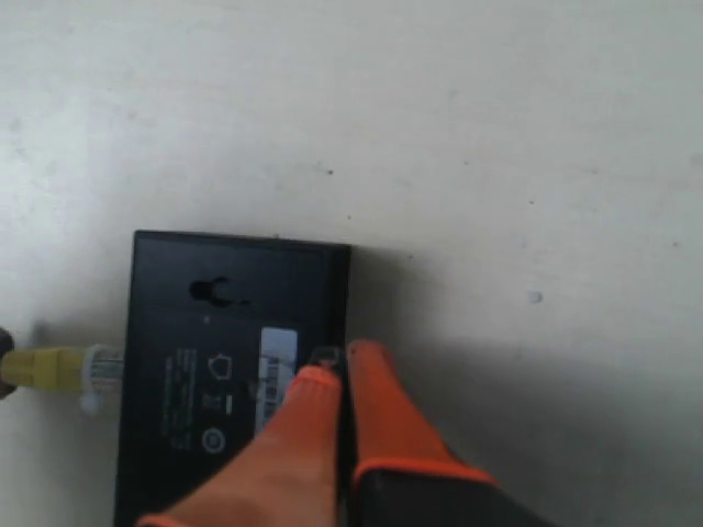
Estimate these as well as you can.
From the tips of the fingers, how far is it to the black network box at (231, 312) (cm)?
about 3 cm
